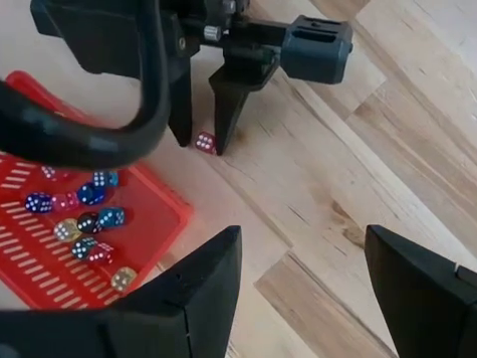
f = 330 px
A horizontal scan of the image sees the red die @ (205, 144) before the purple die @ (91, 194). At which edge, left or right, does the scan finish?
=> Left
If the red die @ (205, 144) and the purple die @ (91, 194) traded places, would the purple die @ (91, 194) end up to the right or left of the red die @ (205, 144)?
=> Right
For someone standing in front of the camera and facing it, is the basket @ (55, 282) to their right or left?
=> Right
